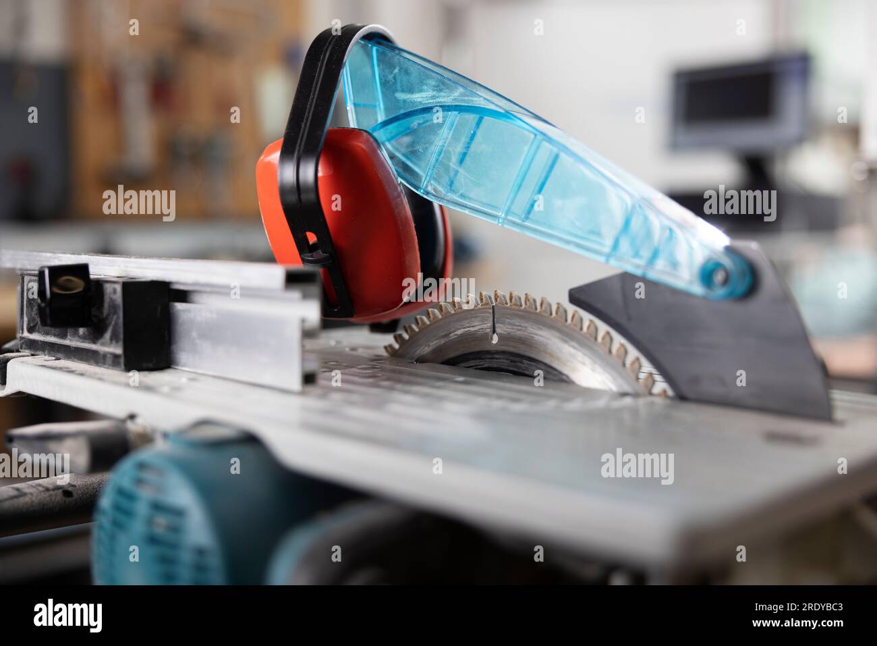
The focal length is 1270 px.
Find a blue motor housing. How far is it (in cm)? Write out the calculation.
Pixel: (199, 510)
Endpoints: (94, 536), (351, 493)
Size in the image = √((351 − 94)² + (536 − 493)²) = 261 px
Actual size ≈ 17.0 cm
Depth = focal length × actual size ÷ size in the image = 1270 × 17.0 ÷ 261 = 82.7 cm
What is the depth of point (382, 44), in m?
1.080
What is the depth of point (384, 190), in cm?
104.8
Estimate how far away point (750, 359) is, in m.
0.909
